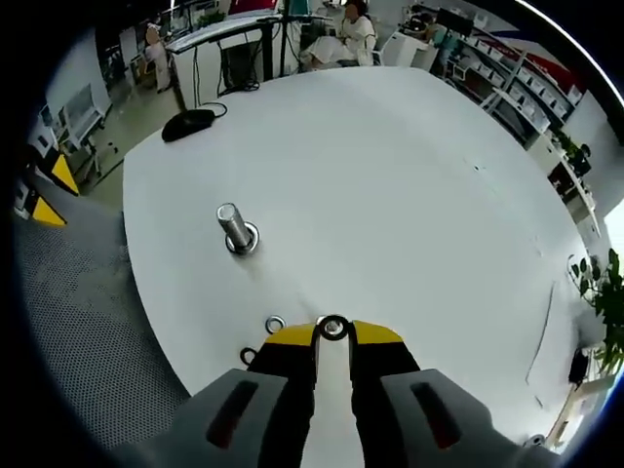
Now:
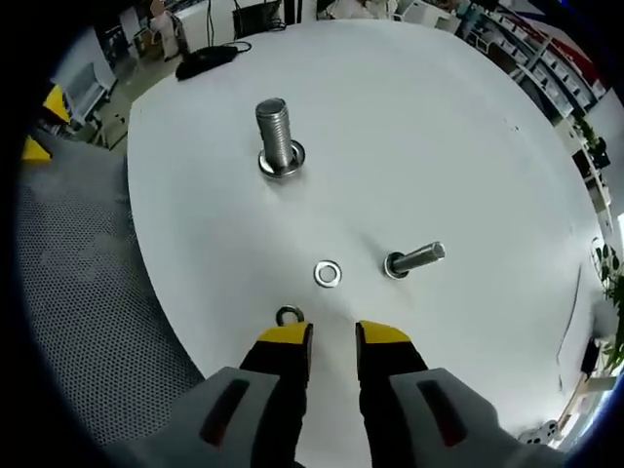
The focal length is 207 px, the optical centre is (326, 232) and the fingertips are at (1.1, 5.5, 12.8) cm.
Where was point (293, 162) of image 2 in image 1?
[251, 242]
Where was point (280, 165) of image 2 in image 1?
[240, 245]
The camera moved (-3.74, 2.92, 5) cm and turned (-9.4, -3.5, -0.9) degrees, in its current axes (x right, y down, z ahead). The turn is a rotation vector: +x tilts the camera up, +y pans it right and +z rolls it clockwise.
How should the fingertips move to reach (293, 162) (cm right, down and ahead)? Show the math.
Same point in image 1: (251, 242)
Lens distortion: too large to triangulate
Estimated depth ≈ 14.5 cm
Right of the camera ≈ -2.4 cm
Down from the camera ≈ -5.2 cm
Offset = (right, down, depth) - fingertips = (-2.4, -5.2, 14.5) - (1.1, 5.5, 12.8) = (-3.5, -10.7, 1.7) cm
Between the fingers? no
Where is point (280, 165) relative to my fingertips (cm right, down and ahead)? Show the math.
Same point in image 1: (240, 245)
Lens distortion: too large to triangulate
Estimated depth ≈ 14.2 cm
Right of the camera ≈ -3.4 cm
Down from the camera ≈ -4.9 cm
Offset = (right, down, depth) - fingertips = (-3.4, -4.9, 14.2) - (1.1, 5.5, 12.8) = (-4.5, -10.4, 1.4) cm
Between the fingers? no
